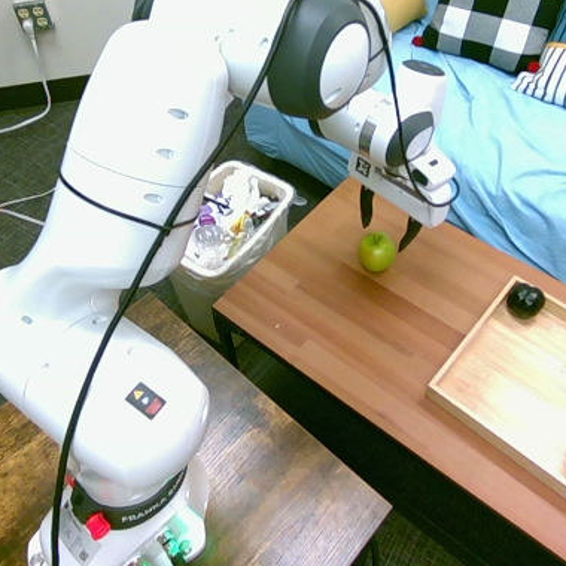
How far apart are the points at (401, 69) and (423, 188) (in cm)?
19.7
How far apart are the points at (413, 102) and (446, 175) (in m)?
0.156
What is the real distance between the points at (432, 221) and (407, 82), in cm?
24.6
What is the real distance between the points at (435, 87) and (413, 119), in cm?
6.9
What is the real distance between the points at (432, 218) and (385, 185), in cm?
10.6
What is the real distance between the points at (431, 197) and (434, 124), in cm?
13.6
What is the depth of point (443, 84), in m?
0.875
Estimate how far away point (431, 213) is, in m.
0.974
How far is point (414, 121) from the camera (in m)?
0.834
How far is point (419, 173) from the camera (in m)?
0.937
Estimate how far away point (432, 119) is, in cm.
86.5
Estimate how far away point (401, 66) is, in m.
0.877
